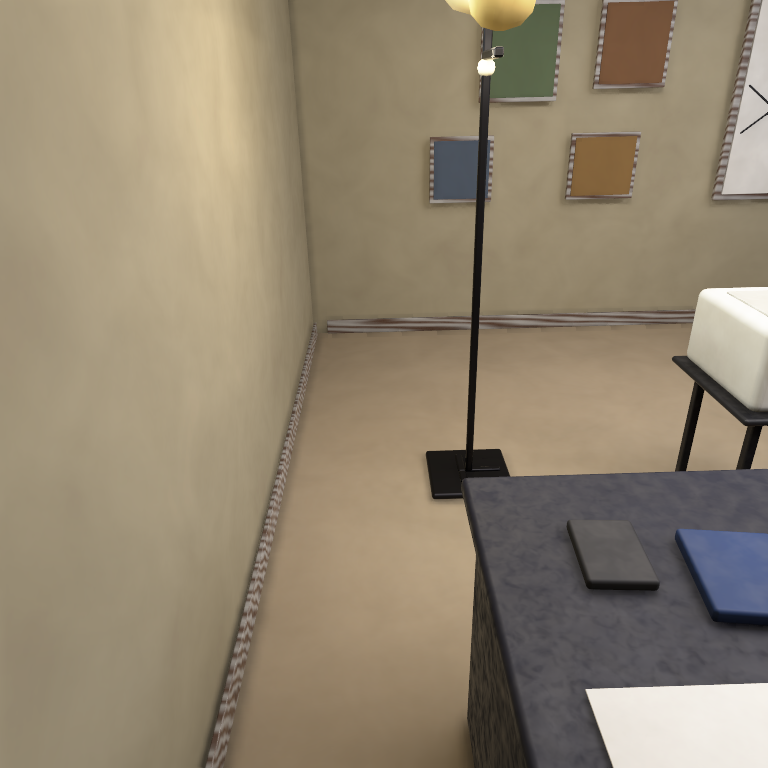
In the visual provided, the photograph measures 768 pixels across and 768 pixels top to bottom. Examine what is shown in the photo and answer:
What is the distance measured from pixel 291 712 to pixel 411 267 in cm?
306.5

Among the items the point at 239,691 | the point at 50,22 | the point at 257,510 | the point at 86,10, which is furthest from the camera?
the point at 257,510

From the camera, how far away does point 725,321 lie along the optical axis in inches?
79.91

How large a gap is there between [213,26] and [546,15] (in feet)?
8.041

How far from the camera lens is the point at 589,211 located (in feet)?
13.337

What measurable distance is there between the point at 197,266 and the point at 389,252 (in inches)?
106.13

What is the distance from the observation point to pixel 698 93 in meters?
3.767

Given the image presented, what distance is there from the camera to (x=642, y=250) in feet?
13.734

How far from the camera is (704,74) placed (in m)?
3.721

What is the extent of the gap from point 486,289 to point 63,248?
142.34 inches

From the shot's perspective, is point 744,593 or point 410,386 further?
point 410,386

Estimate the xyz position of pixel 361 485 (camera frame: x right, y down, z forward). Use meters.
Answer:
(-0.099, 0.448, 2.693)

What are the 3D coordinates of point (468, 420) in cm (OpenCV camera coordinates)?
(36.1, 15.6, 260.5)

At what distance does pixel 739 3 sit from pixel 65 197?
416.1 cm

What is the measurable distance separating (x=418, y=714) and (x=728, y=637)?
3.202 ft

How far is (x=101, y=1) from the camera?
3.473 ft

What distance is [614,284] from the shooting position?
4.287m

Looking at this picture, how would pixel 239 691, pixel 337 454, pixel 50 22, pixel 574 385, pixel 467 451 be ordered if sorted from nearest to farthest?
1. pixel 50 22
2. pixel 239 691
3. pixel 467 451
4. pixel 337 454
5. pixel 574 385

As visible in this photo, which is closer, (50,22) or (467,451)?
(50,22)

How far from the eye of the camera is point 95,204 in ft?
3.324

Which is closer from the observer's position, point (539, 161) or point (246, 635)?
point (246, 635)

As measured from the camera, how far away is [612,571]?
1.119m

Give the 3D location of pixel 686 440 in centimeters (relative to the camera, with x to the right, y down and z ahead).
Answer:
(119.4, 22.3, 240.7)
